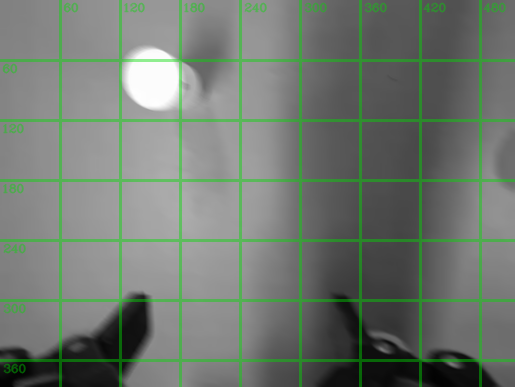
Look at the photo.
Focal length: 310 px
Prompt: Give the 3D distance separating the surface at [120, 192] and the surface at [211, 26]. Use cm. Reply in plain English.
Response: Approximately 30.4 centimeters.

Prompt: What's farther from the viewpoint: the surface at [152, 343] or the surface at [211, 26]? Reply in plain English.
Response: the surface at [152, 343]

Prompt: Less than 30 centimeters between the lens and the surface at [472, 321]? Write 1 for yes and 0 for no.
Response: 0

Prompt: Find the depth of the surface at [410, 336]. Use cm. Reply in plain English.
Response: 62.8 centimeters.

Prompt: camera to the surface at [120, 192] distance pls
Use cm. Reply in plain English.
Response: The surface at [120, 192] sits about 52.9 centimeters away.

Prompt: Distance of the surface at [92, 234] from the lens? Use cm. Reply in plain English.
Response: Somewhere near 55.0 centimeters.

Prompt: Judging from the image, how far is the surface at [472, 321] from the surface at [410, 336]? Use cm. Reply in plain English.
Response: Close to 12.6 centimeters.

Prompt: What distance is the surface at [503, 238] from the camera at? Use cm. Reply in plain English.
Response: Estimated at 57.1 centimeters.

